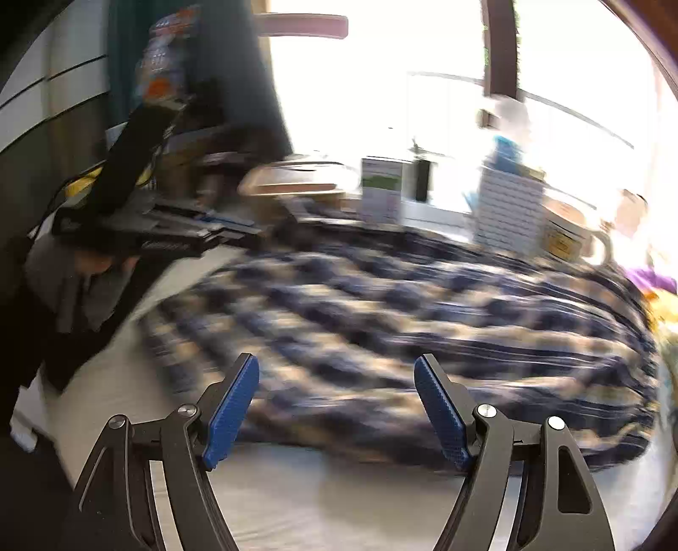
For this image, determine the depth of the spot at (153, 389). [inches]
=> 6.8
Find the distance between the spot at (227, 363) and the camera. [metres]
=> 0.190
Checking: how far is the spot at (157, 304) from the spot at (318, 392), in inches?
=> 8.5
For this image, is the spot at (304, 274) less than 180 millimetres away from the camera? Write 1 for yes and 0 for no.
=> 0
